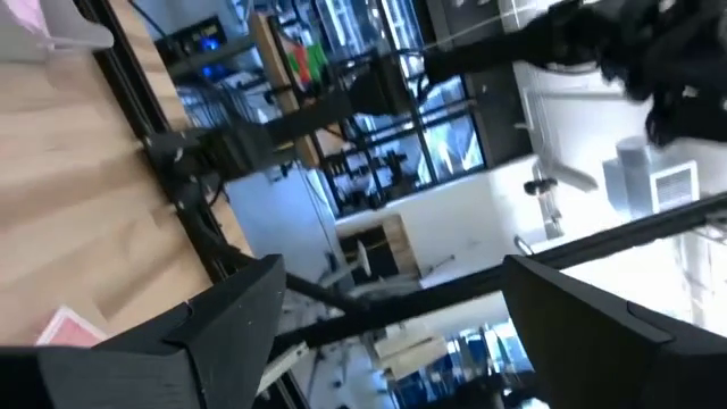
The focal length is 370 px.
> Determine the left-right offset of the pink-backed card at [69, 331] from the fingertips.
Should be 0.309 m left.
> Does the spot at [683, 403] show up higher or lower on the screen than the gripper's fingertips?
The spot at [683, 403] is lower in the picture.
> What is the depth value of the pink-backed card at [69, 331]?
Estimated at 0.366 m.
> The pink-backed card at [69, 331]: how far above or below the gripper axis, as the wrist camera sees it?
Target offset 0.186 m down.
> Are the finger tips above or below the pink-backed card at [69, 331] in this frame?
In the frame, the finger tips are above the pink-backed card at [69, 331].
